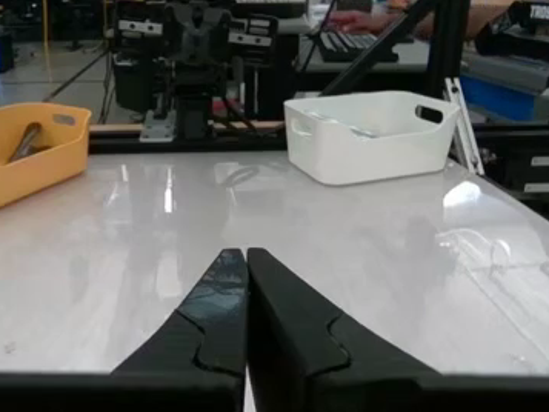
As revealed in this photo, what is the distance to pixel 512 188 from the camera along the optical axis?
891mm

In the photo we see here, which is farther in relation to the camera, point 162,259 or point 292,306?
point 162,259

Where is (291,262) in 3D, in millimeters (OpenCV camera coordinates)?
(14, 52, 476)

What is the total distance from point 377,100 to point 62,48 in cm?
361.2

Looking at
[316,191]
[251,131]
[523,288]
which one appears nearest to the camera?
[523,288]

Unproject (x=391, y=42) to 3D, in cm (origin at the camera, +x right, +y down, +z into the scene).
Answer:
(16.6, -23.8, 75.1)

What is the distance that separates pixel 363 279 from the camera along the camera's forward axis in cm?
45.8

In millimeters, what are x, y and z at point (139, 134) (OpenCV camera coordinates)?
(-219, -116, 780)

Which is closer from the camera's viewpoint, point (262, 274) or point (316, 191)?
point (262, 274)

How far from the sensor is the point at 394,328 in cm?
39.7

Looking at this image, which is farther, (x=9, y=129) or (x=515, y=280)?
(x=9, y=129)

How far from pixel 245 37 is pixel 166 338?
1.793 feet

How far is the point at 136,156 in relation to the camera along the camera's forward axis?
2.365 feet

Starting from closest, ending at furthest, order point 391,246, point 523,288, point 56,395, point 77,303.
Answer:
point 56,395
point 77,303
point 523,288
point 391,246

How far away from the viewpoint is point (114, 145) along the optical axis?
0.727 metres

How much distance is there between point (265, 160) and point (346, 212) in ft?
0.604

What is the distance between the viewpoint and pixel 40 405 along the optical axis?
1.33 inches

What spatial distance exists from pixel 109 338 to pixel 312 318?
1.062ft

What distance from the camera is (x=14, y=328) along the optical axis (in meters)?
0.364

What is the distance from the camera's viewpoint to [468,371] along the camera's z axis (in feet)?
1.177

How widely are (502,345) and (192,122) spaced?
0.510 meters

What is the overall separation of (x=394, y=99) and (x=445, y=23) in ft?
0.399

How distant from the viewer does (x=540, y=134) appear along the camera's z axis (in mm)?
861
